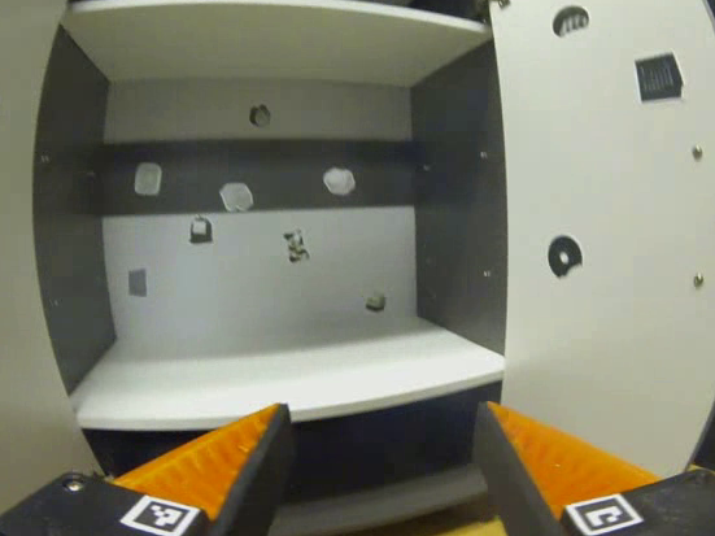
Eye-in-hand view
Prompt: Camera distance of the grey cabinet seen at (280, 367) in centimetres? Digits only. If it isn't there, say "N/A".
Response: 49.0

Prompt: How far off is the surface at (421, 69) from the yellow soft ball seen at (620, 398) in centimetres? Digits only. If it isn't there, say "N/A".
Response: N/A

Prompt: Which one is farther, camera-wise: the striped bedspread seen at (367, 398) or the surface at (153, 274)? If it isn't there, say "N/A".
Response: N/A

